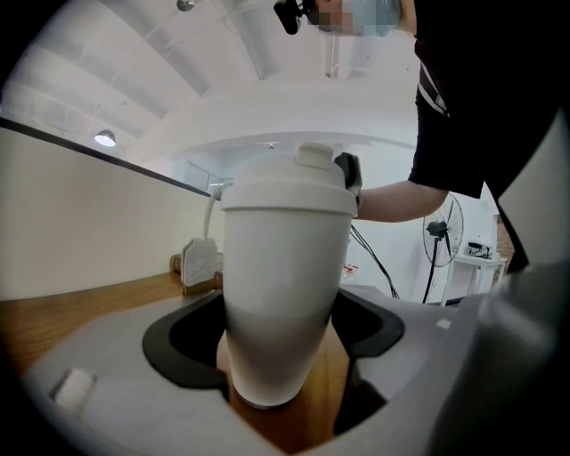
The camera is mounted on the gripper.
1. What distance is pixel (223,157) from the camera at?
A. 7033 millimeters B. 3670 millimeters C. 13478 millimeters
B
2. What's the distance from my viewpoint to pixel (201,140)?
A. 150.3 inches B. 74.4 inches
B
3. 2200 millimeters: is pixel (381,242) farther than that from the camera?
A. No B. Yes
A
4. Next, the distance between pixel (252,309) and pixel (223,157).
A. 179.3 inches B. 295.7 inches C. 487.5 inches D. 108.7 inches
A
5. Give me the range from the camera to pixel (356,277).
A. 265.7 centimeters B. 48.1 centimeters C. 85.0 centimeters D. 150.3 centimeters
D
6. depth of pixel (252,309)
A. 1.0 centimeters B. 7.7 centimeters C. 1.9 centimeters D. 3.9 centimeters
B
